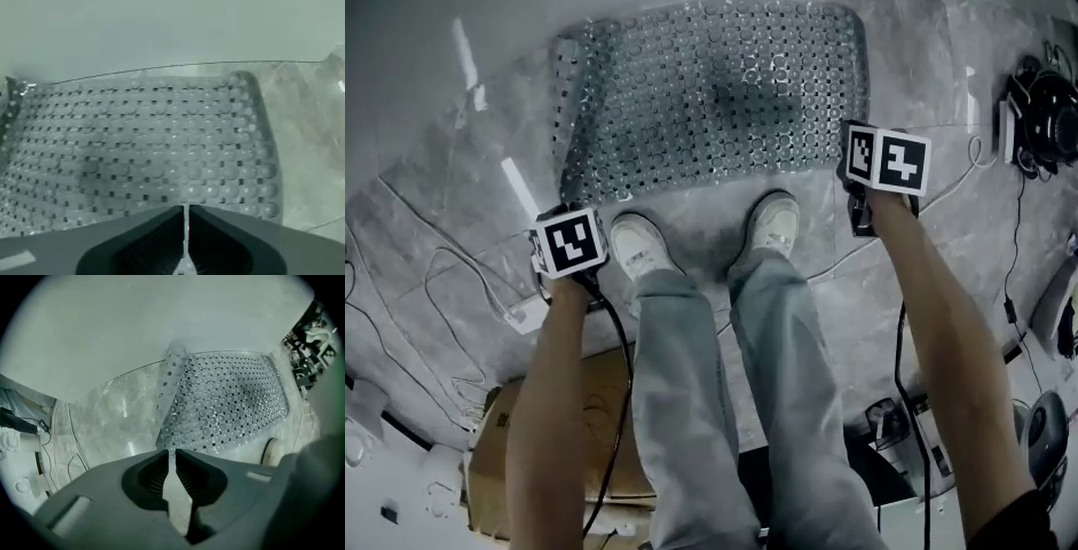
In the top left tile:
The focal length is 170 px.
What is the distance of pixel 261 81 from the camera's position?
0.297 m

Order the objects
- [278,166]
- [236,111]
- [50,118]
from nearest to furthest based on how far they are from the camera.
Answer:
1. [278,166]
2. [236,111]
3. [50,118]

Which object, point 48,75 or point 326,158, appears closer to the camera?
point 326,158

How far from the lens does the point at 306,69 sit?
29.4cm

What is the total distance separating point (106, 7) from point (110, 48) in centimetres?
8.3

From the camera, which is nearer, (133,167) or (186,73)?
(133,167)

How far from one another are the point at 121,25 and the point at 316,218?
0.458 meters

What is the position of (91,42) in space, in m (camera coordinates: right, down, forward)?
(-0.151, -0.168, 0.267)

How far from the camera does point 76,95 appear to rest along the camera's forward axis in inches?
13.17

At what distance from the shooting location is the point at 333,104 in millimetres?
262

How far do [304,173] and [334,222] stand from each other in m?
0.109

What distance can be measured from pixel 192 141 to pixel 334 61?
1.381 feet

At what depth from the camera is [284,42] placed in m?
0.260

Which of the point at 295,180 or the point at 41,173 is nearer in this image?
the point at 295,180

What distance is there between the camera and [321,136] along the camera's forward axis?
0.814 ft

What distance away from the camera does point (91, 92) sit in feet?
1.085

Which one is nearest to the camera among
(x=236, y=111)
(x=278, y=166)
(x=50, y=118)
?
(x=278, y=166)

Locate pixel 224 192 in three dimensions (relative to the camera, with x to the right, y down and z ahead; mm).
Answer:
(76, 84, 239)

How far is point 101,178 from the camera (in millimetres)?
272

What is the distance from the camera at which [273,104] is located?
279 millimetres

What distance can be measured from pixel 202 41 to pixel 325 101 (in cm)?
28.7

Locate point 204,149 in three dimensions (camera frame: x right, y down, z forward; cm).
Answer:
(5.0, 1.9, 26.4)

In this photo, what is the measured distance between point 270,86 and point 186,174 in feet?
0.775
